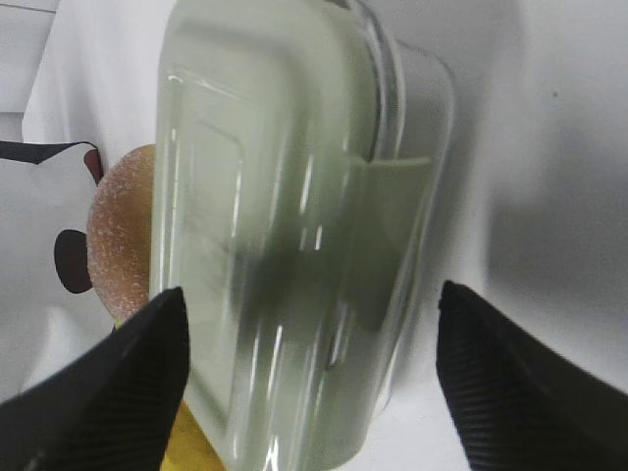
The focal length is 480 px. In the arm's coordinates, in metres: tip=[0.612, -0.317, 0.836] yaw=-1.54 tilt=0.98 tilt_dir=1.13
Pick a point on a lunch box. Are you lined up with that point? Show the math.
Lunch box: at (275, 197)
Going straight down, the gripper lands at: (316, 317)
Gap right in the image ≈ -0.003 m
Gap up in the image ≈ 0.030 m
Image right, in the arm's axes = (cos(yaw), sin(yaw)) = (cos(-1.54), sin(-1.54)) = (0.031, -1.000)
Image up, in the arm's axes = (-sin(yaw), cos(yaw)) = (1.000, 0.031)
Move = gap right × image right + gap up × image up = -0.003 × (0.031, -1.000) + 0.030 × (1.000, 0.031) = (0.030, 0.004) m
New position = tip + move = (0.612, -0.317) + (0.030, 0.004) = (0.642, -0.313) m
Distance to move = √(0.030² + 0.004²) = 0.030 m
Lined up (within 0.02 m)? 0.030 ≥ 0.02, so no
